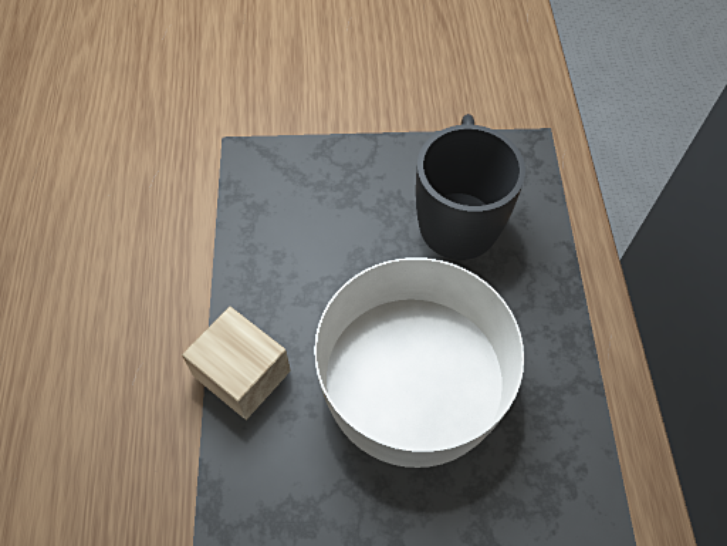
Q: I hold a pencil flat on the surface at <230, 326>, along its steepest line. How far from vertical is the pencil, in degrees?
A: 90
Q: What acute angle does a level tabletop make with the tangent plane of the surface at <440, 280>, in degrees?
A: 86
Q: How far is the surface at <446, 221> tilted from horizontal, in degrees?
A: 88
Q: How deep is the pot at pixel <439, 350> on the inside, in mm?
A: 59
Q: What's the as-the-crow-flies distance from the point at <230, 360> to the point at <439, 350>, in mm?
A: 168
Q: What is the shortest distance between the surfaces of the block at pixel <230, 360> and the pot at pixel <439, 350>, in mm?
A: 24
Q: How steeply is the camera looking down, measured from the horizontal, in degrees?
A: 61
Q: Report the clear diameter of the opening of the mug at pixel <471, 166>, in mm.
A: 76
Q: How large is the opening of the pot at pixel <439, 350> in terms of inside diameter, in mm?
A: 150
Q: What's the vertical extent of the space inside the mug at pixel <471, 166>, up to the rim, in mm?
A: 82
